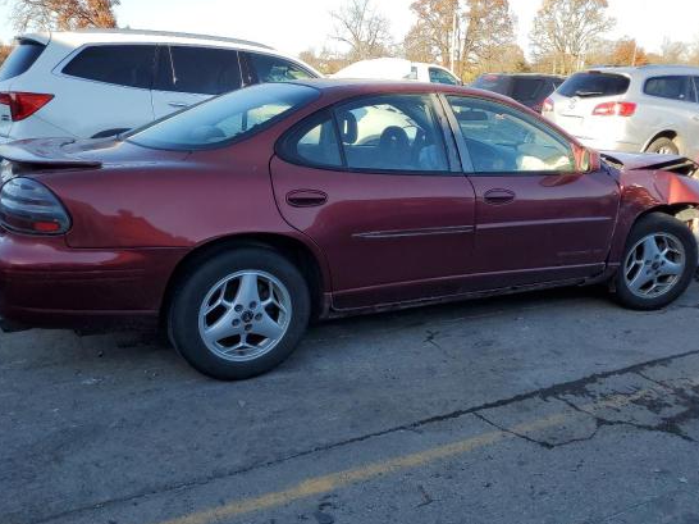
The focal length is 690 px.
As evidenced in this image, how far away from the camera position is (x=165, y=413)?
3.12 metres

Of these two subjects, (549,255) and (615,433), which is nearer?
(615,433)

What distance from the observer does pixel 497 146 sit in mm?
4128

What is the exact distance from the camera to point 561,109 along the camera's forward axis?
10139 millimetres

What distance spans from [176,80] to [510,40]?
146 ft

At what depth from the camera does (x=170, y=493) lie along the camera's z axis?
255 cm

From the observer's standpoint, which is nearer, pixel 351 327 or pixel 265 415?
pixel 265 415

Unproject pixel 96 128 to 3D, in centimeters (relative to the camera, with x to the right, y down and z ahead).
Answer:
(-247, -130, 666)

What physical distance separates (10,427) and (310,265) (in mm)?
1561

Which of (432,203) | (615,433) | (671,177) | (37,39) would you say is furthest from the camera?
(37,39)

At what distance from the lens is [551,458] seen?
288 cm

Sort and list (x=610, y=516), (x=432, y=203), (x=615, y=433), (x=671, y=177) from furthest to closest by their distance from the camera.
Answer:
(x=671, y=177) > (x=432, y=203) > (x=615, y=433) > (x=610, y=516)

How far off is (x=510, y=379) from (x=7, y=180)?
265cm

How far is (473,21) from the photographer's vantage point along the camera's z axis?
154 feet

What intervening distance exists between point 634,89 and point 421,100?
6.69 metres

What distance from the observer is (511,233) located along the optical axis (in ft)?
13.2

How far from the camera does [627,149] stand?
948 cm

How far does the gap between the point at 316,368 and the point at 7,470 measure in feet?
5.09

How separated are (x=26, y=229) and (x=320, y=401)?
1547 mm

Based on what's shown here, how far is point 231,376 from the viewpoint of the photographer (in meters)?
3.42

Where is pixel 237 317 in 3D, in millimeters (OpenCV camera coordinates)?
(-546, 268, 3351)

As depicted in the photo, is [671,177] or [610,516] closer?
[610,516]

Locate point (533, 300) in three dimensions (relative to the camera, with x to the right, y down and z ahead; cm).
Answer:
(129, 27, 488)
